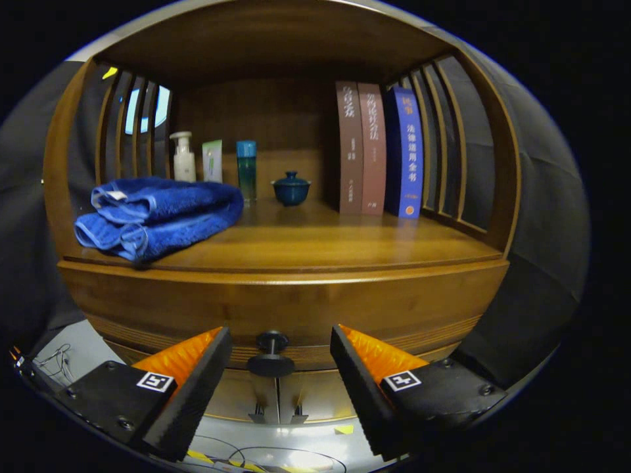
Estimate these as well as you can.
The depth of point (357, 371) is 0.083 meters.
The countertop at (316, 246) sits 0.193 meters from the camera.
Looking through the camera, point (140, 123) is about 0.237 meters away.
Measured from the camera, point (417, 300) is 0.155 meters away.
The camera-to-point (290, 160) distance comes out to 0.450 meters.
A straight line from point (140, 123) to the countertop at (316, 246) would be 0.401 meters long.
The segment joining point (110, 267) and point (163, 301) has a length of 0.072 meters.
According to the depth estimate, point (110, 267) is 0.124 meters from the camera.
